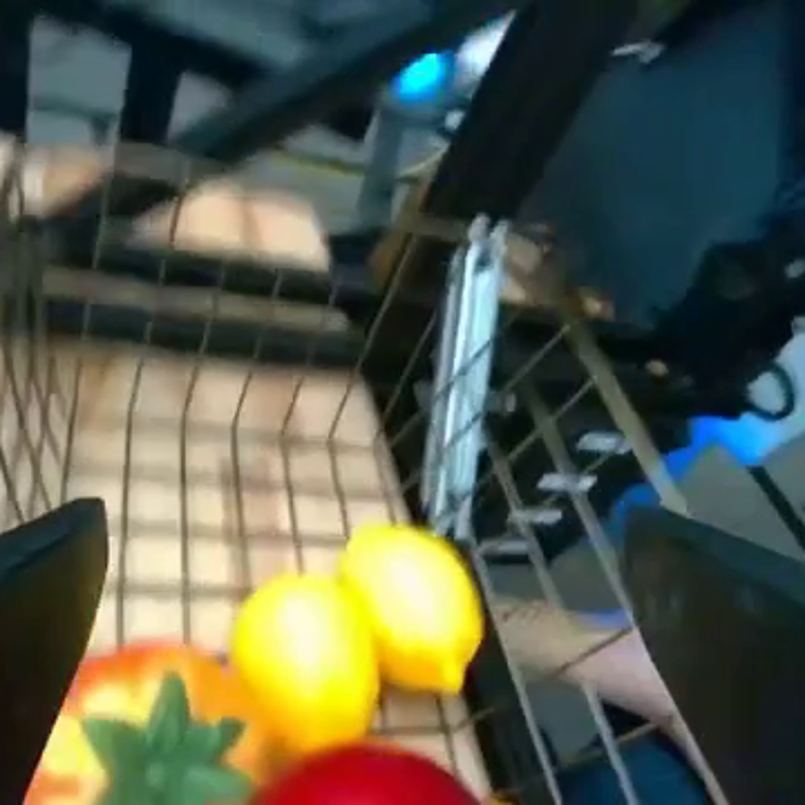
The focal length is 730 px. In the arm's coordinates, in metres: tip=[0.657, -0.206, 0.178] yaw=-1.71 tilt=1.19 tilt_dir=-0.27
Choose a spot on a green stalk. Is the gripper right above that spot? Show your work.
Green stalk: at (148, 727)
Going straight down, the gripper lands at: (207, 791)
Offset right in the picture: about -0.017 m
Offset up in the picture: about 0.013 m
Picture right, in the arm's axes = (cos(yaw), sin(yaw)) = (cos(-1.71), sin(-1.71)) = (-0.139, -0.990)
Picture up, in the arm's axes = (-sin(yaw), cos(yaw)) = (0.990, -0.139)
Move = offset right * picture right + offset up * picture up = -0.017 * (-0.139, -0.990) + 0.013 * (0.990, -0.139) = (0.015, 0.015) m
Target = tip + move = (0.657, -0.206) + (0.015, 0.015) = (0.672, -0.191) m
Distance to move = sqrt(0.015^2 + 0.015^2) = 0.021 m
Lined up (within 0.02 m)? 0.021 >= 0.02, so no
